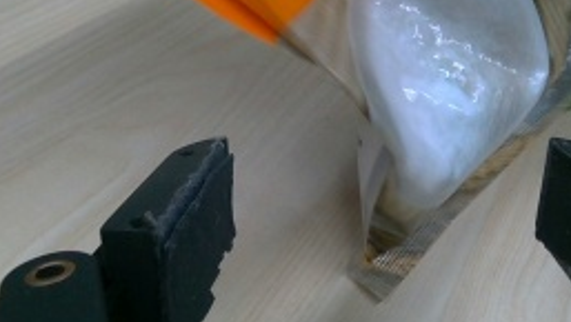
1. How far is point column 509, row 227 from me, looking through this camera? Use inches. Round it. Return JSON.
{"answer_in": 7}
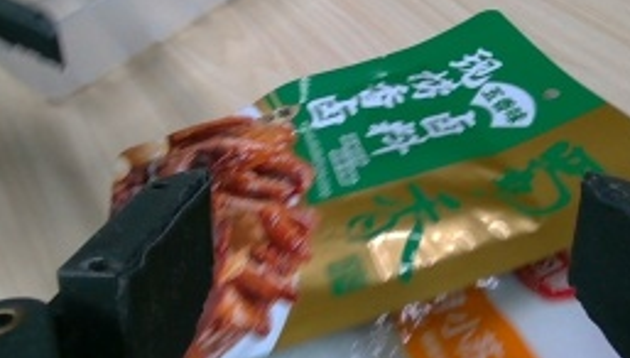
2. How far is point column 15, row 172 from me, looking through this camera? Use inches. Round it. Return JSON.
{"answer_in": 12}
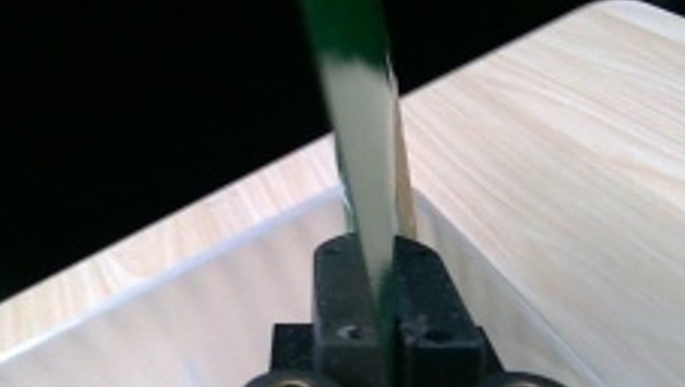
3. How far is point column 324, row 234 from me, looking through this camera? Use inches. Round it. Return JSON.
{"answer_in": 9}
